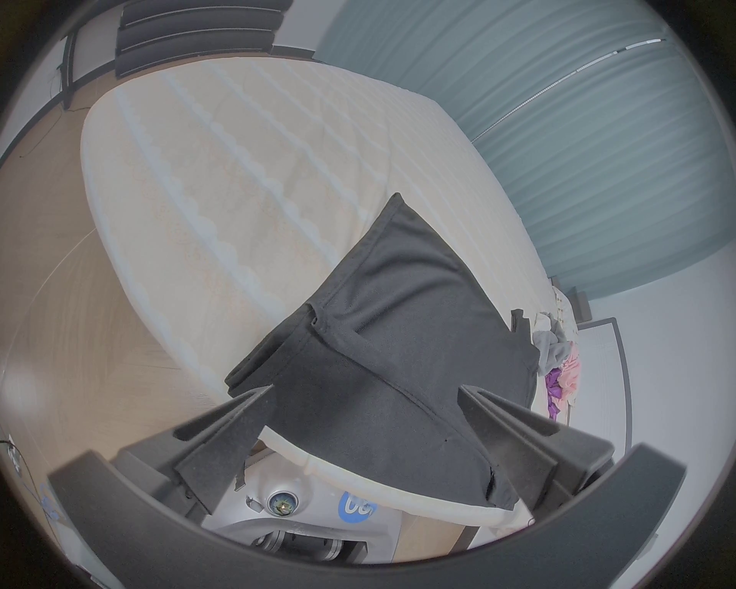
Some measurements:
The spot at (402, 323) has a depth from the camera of 217 mm.
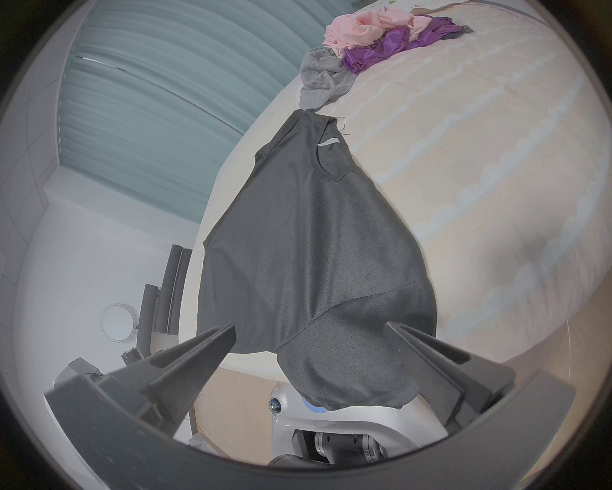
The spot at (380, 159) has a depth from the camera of 172 mm.
